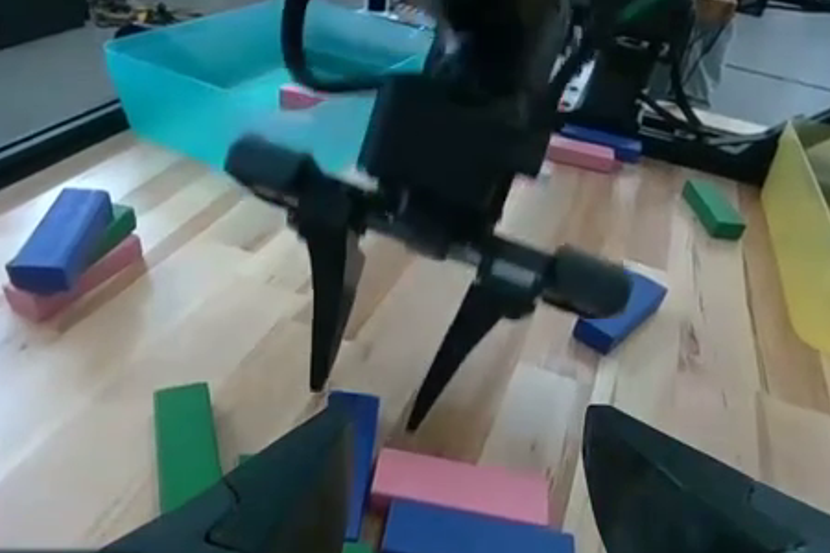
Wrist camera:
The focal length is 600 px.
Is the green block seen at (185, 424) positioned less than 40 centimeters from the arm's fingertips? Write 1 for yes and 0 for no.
1
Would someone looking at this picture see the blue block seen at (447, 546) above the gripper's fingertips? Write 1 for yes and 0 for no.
0
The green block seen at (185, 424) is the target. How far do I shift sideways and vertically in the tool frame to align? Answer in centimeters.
11.2 to the left / 7.1 down
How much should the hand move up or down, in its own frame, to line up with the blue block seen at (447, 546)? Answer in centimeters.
10.1 down
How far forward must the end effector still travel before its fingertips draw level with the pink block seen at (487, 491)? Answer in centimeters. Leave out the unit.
11.7
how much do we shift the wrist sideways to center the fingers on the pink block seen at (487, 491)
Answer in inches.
0.7 to the right
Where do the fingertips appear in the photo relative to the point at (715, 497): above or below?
above
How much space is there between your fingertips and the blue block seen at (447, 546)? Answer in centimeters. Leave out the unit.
13.6
